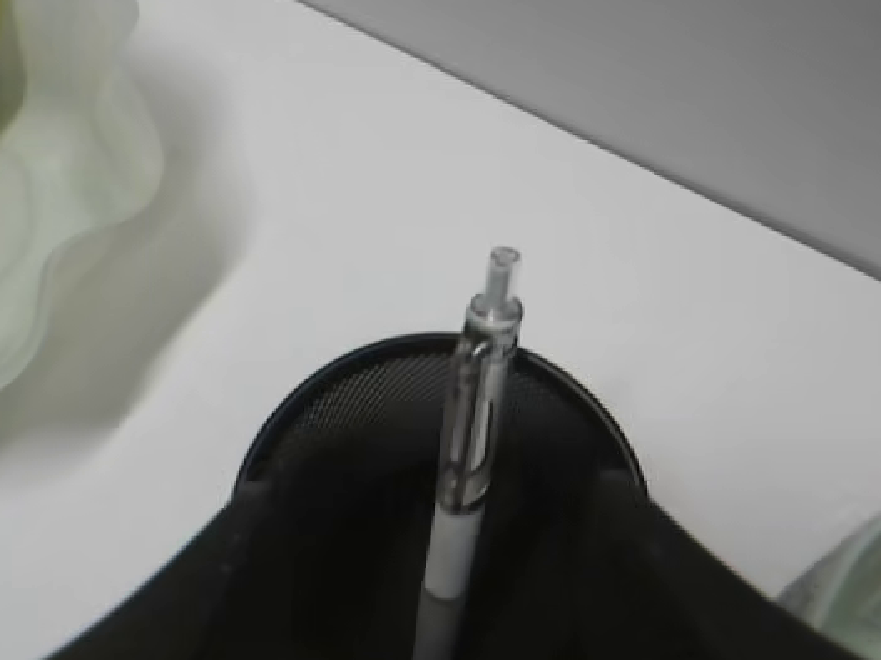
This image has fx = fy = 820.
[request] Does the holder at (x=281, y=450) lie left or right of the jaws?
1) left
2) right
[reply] 1
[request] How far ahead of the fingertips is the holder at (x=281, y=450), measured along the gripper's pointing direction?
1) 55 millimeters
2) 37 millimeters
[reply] 1
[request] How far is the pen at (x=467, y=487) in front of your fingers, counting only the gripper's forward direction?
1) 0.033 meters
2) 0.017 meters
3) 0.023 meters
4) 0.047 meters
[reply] 1
